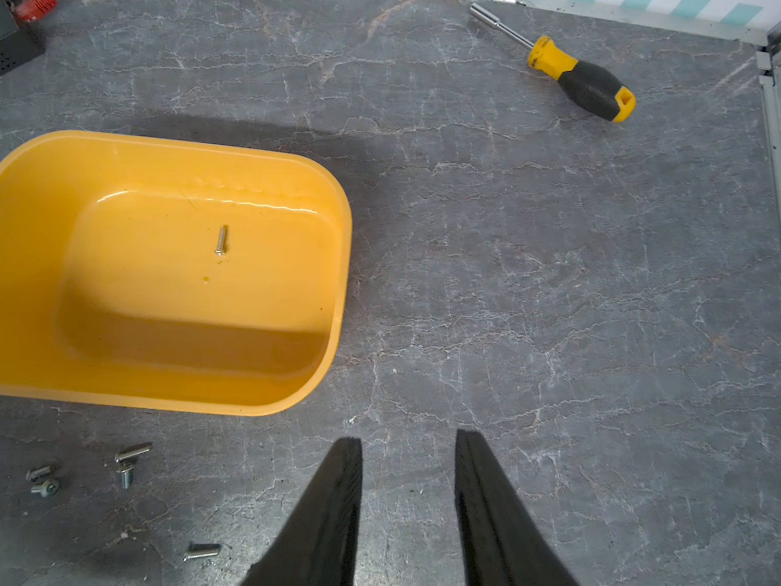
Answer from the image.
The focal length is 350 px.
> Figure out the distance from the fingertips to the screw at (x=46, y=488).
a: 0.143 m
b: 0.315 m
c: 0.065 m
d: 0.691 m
b
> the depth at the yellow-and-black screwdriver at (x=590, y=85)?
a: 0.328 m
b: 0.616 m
a
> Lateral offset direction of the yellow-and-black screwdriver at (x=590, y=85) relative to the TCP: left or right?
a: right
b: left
a
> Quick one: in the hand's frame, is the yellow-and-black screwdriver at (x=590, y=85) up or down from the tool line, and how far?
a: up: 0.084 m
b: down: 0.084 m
a
